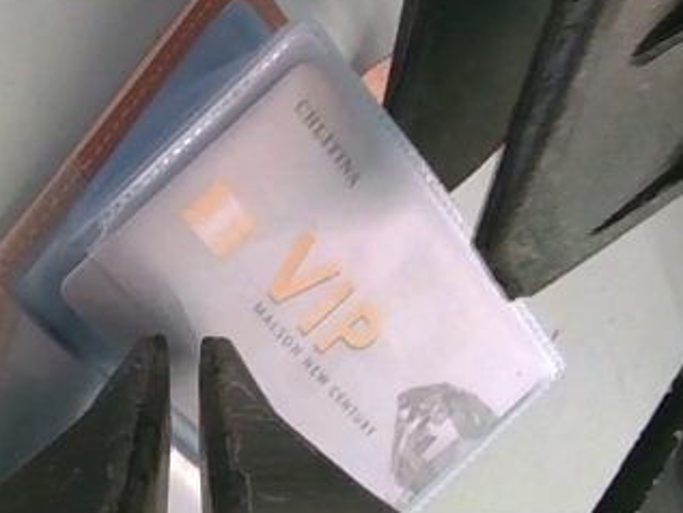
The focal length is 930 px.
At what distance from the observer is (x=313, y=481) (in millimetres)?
89

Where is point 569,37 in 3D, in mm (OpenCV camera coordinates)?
(29, -29, 128)

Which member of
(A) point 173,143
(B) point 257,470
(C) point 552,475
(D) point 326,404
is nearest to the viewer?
(B) point 257,470

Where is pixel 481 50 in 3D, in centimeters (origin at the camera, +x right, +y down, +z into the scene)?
(2.2, -3.4, 15.8)

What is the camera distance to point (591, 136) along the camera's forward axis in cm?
13.4

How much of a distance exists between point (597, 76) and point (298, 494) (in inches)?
2.90

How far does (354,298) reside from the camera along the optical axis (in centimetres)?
16.5

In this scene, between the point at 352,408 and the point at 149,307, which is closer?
the point at 149,307

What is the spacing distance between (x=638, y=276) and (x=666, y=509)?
76 millimetres

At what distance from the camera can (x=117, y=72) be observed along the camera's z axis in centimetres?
16.1

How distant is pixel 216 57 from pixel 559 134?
74 millimetres

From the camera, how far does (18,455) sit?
0.141 m

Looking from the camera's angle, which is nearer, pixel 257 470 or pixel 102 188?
pixel 257 470

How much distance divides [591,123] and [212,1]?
81 millimetres

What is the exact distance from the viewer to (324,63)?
15.1 centimetres

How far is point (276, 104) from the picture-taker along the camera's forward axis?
0.149m

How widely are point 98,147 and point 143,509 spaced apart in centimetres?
8.3

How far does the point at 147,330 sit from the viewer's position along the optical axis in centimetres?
14.9

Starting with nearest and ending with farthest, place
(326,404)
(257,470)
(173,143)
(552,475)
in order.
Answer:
(257,470) < (173,143) < (326,404) < (552,475)

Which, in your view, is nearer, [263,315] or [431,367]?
[263,315]

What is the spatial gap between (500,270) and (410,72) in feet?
0.125

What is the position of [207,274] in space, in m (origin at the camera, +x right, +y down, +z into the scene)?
(-0.022, 0.003, 0.151)

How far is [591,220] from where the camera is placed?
14.2 centimetres
